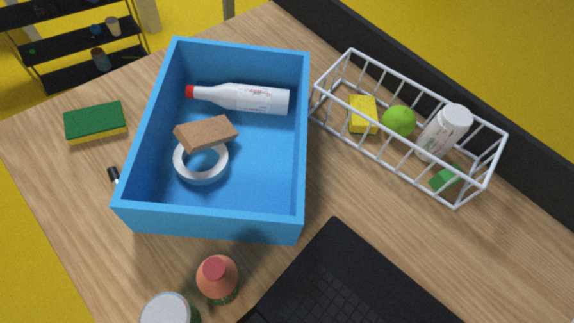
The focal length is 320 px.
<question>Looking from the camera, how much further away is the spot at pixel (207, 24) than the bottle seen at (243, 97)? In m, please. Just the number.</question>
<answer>1.560</answer>
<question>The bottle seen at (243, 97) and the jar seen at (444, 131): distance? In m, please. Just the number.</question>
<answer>0.423</answer>
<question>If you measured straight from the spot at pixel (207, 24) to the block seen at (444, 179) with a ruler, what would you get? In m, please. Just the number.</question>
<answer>2.094</answer>
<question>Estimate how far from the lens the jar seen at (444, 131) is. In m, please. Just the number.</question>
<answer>0.641</answer>
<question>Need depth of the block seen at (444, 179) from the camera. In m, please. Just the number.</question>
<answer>0.662</answer>
